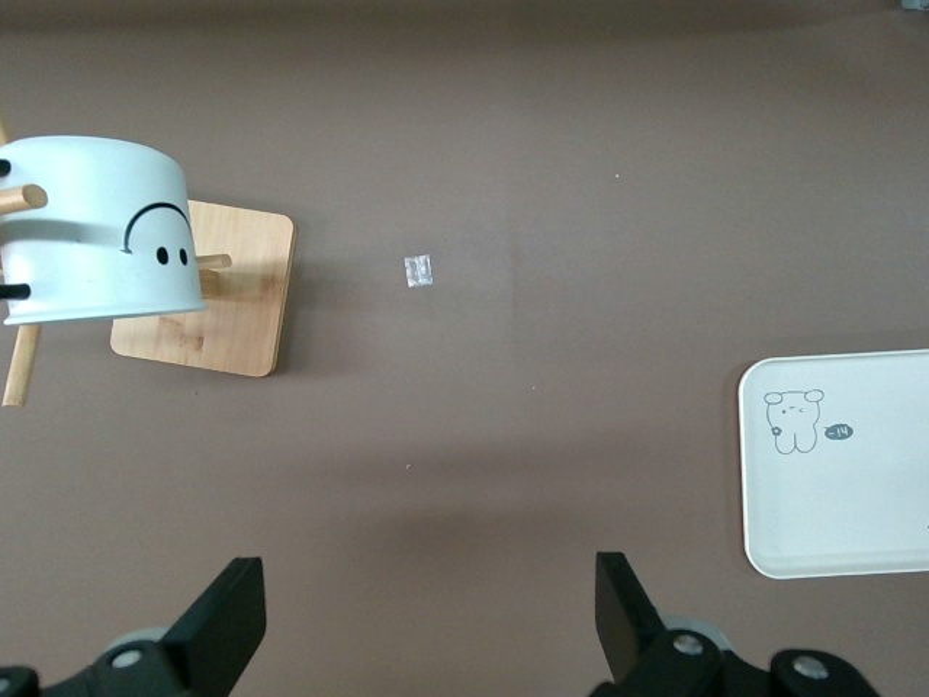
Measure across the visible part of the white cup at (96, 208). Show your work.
True size ≈ 8.8 cm
Edges: (92, 137), (104, 317)
Apparent size = sqrt((104 - 92)^2 + (317 - 137)^2) = 180 px
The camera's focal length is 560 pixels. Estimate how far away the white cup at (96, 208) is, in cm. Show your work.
Depth = focal length * true size / apparent size = 560 * 8.8 / 180 = 27.4 cm
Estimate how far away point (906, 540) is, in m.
0.558
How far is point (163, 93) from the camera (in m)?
0.552
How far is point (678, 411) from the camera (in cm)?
55.8
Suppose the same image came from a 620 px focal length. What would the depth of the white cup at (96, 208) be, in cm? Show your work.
Depth = focal length * true size / apparent size = 620 * 8.8 / 180 = 30.3 cm
